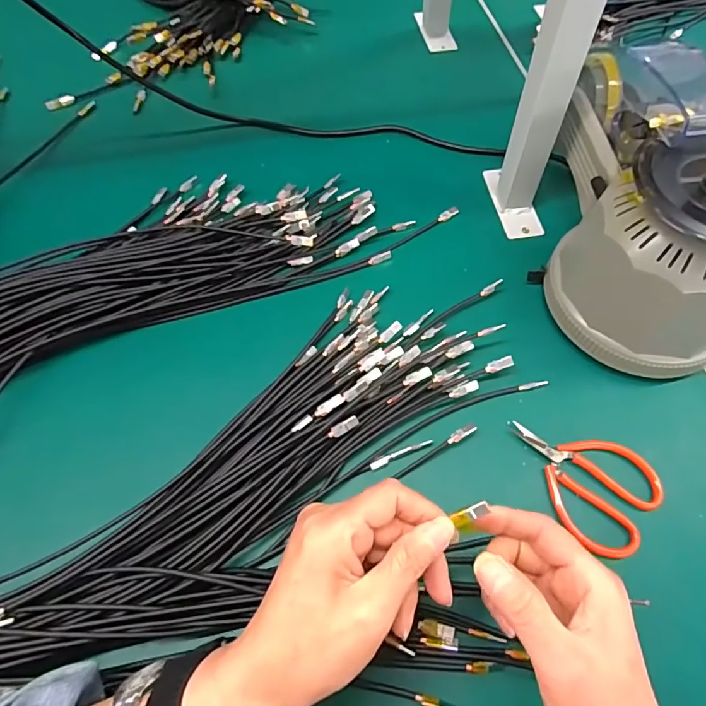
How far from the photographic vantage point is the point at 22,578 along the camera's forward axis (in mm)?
321

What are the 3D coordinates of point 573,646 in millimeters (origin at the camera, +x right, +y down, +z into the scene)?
(97, 128, 203)

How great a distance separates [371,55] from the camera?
0.62m

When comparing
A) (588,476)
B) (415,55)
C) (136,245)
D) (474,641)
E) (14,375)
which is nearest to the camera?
(474,641)

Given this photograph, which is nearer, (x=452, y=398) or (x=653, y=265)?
(x=653, y=265)

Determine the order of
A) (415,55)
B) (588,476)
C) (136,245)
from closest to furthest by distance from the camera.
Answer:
(588,476), (136,245), (415,55)

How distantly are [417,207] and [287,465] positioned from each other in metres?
0.29

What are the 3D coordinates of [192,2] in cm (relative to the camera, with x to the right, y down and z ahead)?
(-21.8, -48.3, 65.3)

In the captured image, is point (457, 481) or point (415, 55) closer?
point (457, 481)

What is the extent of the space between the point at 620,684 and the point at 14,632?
1.099 ft

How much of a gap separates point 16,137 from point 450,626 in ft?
2.30

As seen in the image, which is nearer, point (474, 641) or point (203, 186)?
point (474, 641)

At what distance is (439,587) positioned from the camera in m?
0.24

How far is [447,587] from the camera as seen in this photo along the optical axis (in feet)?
0.78

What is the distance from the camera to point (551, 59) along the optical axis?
0.34 meters

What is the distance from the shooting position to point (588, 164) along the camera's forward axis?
39.6cm

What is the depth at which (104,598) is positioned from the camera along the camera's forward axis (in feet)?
1.05

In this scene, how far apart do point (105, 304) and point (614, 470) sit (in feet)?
1.46

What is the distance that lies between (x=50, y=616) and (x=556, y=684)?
0.29 m

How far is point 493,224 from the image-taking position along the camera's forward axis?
469mm

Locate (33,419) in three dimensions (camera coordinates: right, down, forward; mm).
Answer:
(-259, 53, 415)

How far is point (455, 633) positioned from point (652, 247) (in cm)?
29.0

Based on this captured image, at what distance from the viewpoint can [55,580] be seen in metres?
0.32
